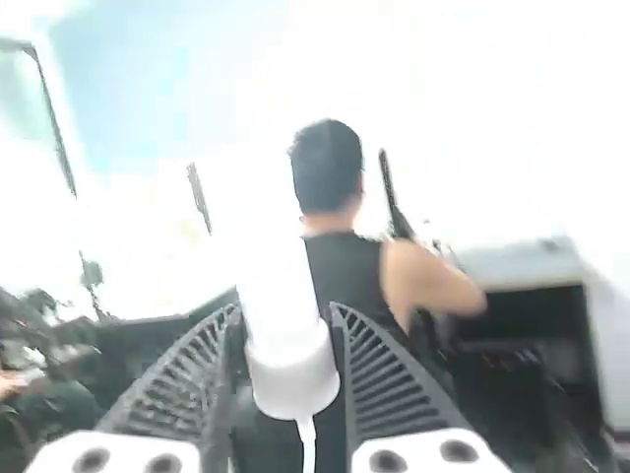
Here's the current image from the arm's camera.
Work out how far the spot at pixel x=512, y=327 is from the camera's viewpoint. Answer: 164.8 cm
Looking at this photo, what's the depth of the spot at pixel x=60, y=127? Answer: 287.7 cm
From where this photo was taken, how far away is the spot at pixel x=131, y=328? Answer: 223.3 cm
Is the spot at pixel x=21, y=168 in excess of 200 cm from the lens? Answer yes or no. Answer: Yes
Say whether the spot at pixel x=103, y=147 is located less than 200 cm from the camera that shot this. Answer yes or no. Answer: No
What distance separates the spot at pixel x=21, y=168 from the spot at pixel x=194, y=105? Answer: 120.0 cm
